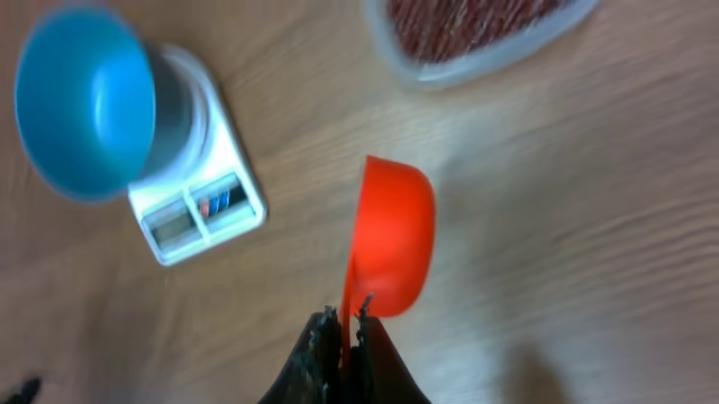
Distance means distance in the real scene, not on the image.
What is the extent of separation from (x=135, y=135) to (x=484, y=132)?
356 millimetres

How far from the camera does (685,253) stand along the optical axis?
0.286m

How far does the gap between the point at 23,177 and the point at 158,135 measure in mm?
350

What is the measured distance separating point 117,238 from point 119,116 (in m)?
0.162

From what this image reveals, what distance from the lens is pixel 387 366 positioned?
65 millimetres

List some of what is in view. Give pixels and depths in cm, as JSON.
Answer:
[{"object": "bowl", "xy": [82, 107], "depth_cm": 38.1}, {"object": "scale", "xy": [201, 202], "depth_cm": 39.0}, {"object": "red scoop", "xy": [392, 238], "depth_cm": 11.9}]

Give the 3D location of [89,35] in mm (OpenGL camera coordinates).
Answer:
(-250, 154, -337)

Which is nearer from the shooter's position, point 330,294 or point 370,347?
point 370,347

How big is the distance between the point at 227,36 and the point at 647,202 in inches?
16.64

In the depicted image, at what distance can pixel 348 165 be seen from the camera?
36.0 centimetres

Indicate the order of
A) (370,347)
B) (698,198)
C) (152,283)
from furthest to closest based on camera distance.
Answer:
(152,283)
(698,198)
(370,347)

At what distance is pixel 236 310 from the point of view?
1.360ft

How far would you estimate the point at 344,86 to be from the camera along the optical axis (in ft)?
1.164

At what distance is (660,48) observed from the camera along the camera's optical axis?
27.9 cm

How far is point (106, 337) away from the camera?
0.479 m

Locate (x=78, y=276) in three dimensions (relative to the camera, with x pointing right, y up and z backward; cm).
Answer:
(-37.3, -10.2, -48.4)

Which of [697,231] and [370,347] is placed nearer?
[370,347]

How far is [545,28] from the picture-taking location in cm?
23.9
